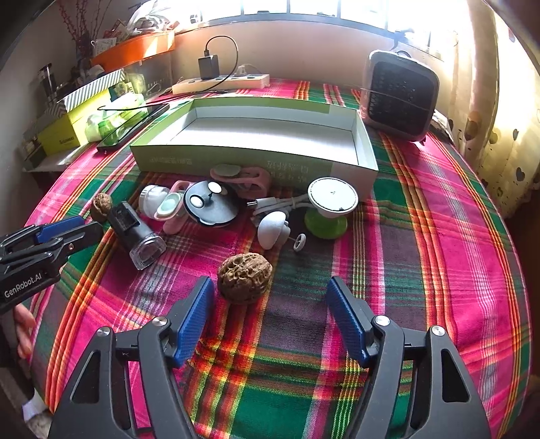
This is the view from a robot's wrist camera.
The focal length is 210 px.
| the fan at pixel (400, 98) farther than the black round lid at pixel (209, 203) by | 6 centimeters |
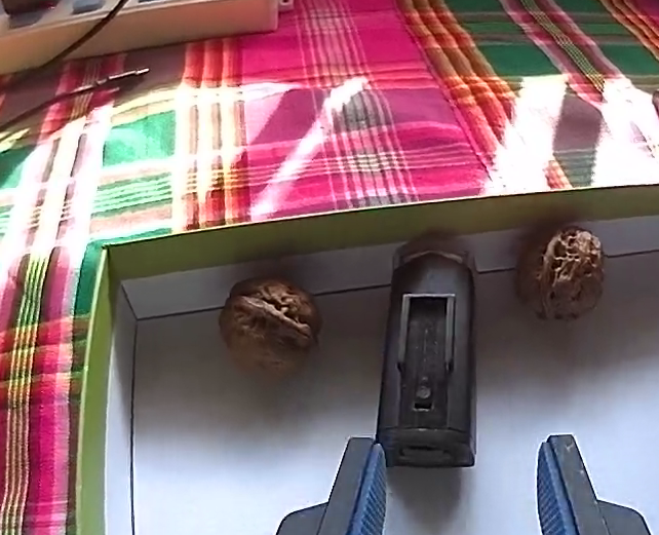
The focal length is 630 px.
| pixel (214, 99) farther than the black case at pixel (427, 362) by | 12 centimeters |
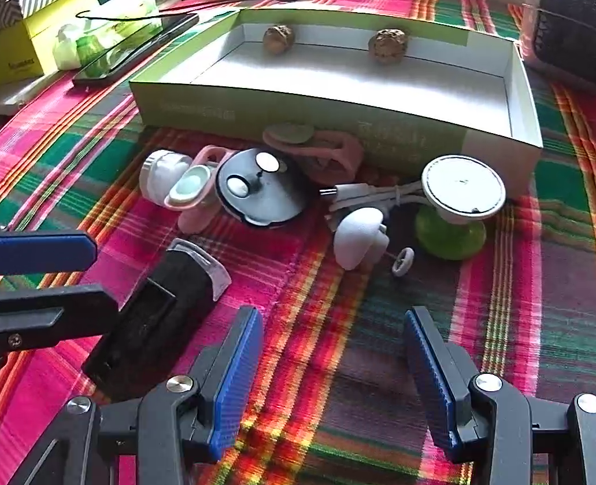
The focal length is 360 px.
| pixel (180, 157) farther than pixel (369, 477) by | 7 centimeters |
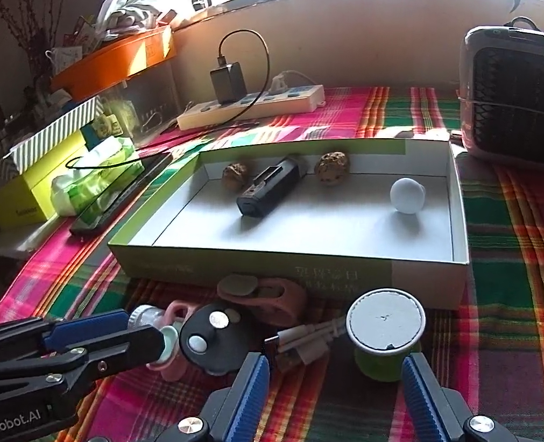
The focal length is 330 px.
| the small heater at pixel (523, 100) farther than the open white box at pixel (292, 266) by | 3 centimeters |
